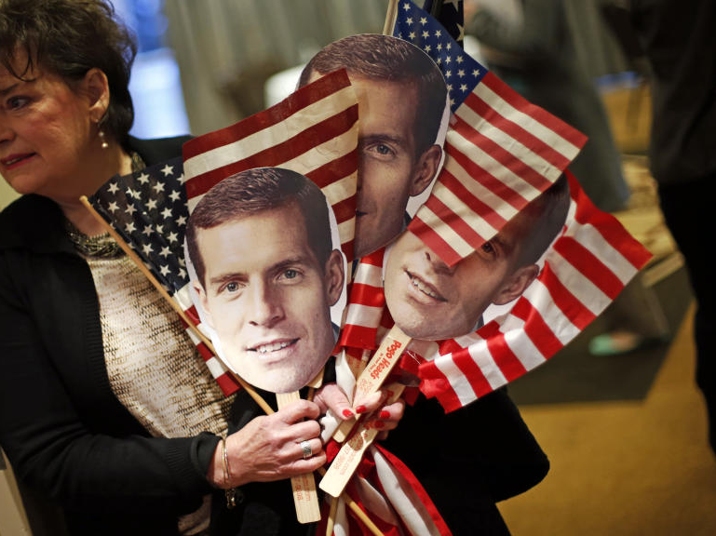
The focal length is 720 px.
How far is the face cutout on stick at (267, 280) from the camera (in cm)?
102.1
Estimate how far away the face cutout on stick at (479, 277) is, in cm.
98.0
